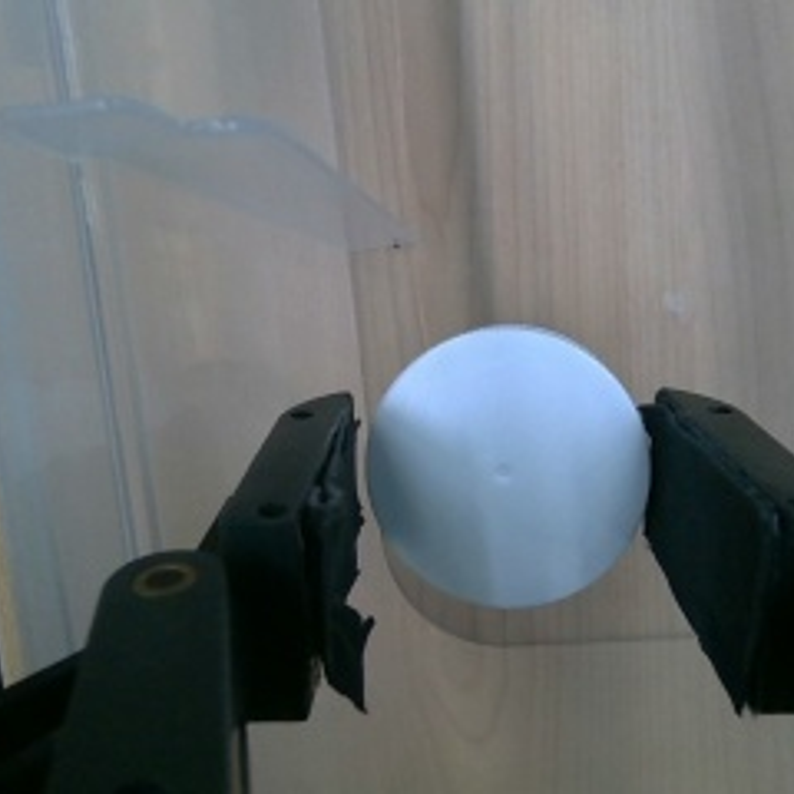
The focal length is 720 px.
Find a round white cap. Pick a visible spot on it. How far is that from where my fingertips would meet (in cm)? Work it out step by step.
Where the fingertips would meet: at (498, 439), depth ~ 11.2 cm
Round white cap: at (504, 461), depth ~ 8.5 cm
Forward = object depth - fingertip depth = 8.5 - 11.2 = -2.7 cm
Right of the fingertips ~ -0.1 cm
Down from the fingertips ~ 0.1 cm
Distance = sqrt(forward**2 + right**2 + down**2) = sqrt((-2.7)**2 + (-0.1)**2 + 0.1**2) = 2.7 cm
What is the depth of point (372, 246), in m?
0.16
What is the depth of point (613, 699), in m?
0.16
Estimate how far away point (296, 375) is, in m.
0.16
